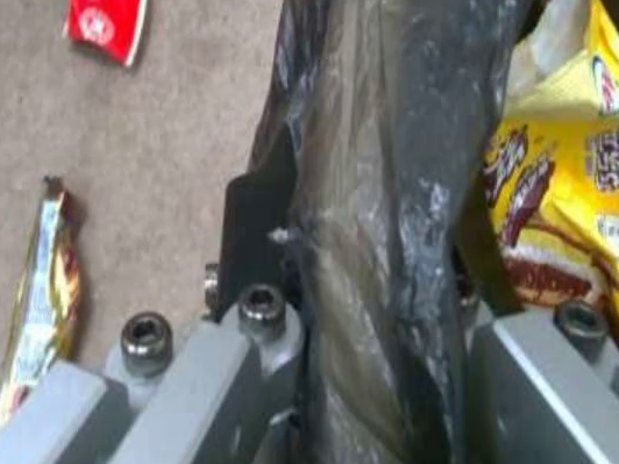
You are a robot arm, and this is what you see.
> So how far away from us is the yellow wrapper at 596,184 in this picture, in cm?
It's roughly 24.5 cm from the lens.
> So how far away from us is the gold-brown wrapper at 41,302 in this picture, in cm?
It's roughly 53.1 cm from the lens.
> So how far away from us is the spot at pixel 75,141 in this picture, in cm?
It's roughly 63.4 cm from the lens.
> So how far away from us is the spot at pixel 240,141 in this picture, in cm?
It's roughly 63.5 cm from the lens.
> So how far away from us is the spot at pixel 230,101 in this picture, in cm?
It's roughly 66.2 cm from the lens.
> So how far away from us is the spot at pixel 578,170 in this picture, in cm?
It's roughly 24.4 cm from the lens.
